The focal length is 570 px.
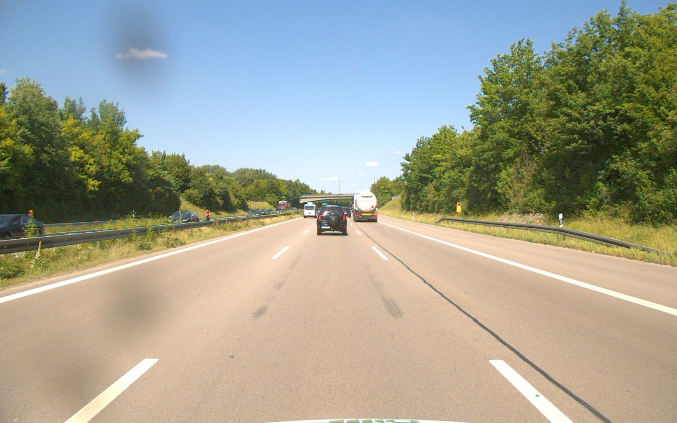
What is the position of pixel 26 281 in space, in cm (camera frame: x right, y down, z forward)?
(-661, 145, 1185)

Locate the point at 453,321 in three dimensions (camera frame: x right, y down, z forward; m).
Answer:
(1.52, 1.51, 7.91)

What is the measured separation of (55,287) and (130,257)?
6179 mm

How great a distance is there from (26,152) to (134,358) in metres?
53.6

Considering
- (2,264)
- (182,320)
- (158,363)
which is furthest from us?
(2,264)

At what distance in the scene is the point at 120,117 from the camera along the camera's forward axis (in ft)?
253

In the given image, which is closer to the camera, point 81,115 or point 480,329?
point 480,329

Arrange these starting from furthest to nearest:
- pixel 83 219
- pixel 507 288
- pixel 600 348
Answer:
pixel 83 219 > pixel 507 288 > pixel 600 348

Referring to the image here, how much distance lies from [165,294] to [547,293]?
7.01 m

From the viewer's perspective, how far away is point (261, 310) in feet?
28.4

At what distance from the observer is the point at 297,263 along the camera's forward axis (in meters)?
16.3

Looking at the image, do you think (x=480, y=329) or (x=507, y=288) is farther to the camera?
(x=507, y=288)

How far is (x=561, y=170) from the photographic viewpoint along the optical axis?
1412 inches

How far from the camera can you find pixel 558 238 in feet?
82.5

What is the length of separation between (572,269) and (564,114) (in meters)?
25.3

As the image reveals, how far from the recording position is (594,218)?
3053 cm

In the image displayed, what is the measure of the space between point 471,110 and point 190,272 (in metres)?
42.2

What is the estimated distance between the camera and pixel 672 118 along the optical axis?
25349 mm

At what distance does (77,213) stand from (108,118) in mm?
15155

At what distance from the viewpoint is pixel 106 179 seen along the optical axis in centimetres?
7254

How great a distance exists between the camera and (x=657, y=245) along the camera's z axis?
833 inches

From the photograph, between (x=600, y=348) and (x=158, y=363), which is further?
(x=600, y=348)

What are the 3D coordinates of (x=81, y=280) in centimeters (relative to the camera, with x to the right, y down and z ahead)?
(-565, 149, 1229)
